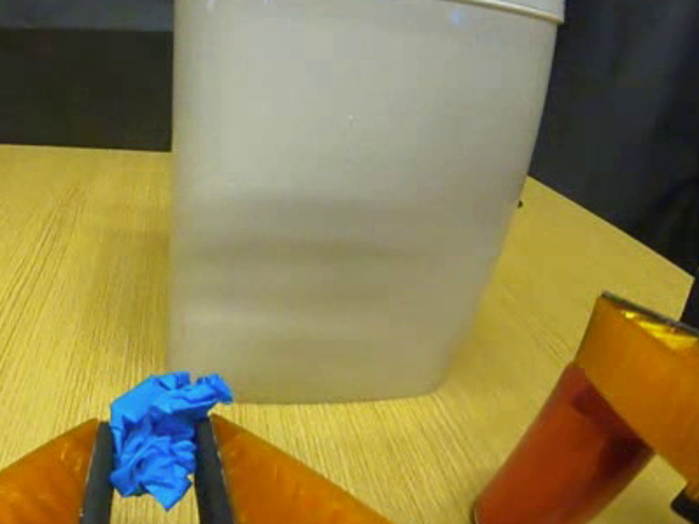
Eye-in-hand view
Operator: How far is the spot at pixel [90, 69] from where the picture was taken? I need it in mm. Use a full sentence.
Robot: The camera sees the spot at pixel [90, 69] at a depth of 617 millimeters.
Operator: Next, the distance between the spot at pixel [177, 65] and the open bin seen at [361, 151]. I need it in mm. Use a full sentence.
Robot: Going straight from the spot at pixel [177, 65] to the open bin seen at [361, 151] covers 88 millimeters.
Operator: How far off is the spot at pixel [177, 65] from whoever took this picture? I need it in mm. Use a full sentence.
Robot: The spot at pixel [177, 65] lies at roughly 213 millimeters from the camera.
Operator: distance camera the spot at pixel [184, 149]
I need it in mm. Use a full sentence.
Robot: From the lens, the spot at pixel [184, 149] is about 226 millimeters away.
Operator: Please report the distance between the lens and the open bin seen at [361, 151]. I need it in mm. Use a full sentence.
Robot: Seen from the camera, the open bin seen at [361, 151] lies at a depth of 235 millimeters.
